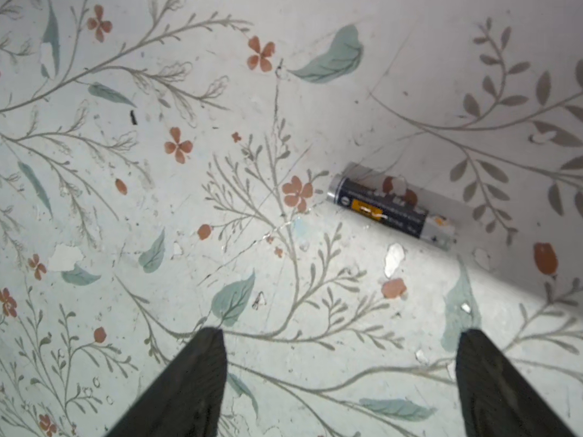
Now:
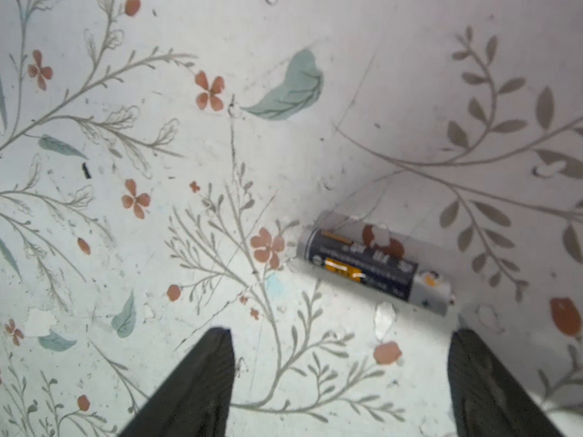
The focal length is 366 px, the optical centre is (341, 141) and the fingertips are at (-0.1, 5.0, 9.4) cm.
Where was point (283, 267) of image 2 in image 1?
[310, 211]
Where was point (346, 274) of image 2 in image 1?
[368, 214]
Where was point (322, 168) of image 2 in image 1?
[354, 127]
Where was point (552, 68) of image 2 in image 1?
[551, 56]
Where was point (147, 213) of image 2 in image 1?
[188, 159]
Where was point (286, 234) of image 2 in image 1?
[315, 182]
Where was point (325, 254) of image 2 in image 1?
[352, 196]
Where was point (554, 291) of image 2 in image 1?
[538, 237]
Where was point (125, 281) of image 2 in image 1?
[158, 220]
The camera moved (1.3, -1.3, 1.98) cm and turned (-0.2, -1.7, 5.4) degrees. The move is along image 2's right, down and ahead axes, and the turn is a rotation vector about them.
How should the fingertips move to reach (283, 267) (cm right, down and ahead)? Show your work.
Match in image 1: (310, 211)
Lens distortion: small
Corrected for the turn = (310, 211) rotated by (0.2, 1.7, -5.4) degrees = (328, 212)
Shift in y = 212 - 267 = -55 px
Pixels from centre = 212 - 141 = 71 px
Depth = (focal length · move down - pixels from centre · move ahead) / shift = (366 · (-1.3) - 71 · 1.98) / (-55) = (-475.8 - 140.58) / (-55) = -616.38 / (-55) = 11.2 cm
Right of the camera ≈ -1.8 cm
Down from the camera ≈ 3.6 cm
From the fingertips = (right, down, depth) - fingertips = (-1.8, 3.6, 11.2) - (-0.1, 5.0, 9.4) = (-1.7, -1.4, 1.8) cm
Between the fingers? no
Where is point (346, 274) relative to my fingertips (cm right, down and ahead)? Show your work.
Match in image 1: (368, 214)
Lens distortion: small
Corrected for the turn = (368, 214) rotated by (0.2, 1.7, -5.4) degrees = (386, 210)
Shift in y = 210 - 274 = -64 px
Pixels from centre = 210 - 141 = 69 px
Depth = (focal length · move down - pixels from centre · move ahead) / shift = (366 · (-1.3) - 69 · 1.98) / (-64) = (-475.8 - 136.62) / (-64) = -612.42 / (-64) = 9.6 cm
Right of the camera ≈ 0.1 cm
Down from the camera ≈ 3.2 cm
From the fingertips = (right, down, depth) - fingertips = (0.1, 3.2, 9.6) - (-0.1, 5.0, 9.4) = (0.2, -1.8, 0.2) cm
Between the fingers? maybe
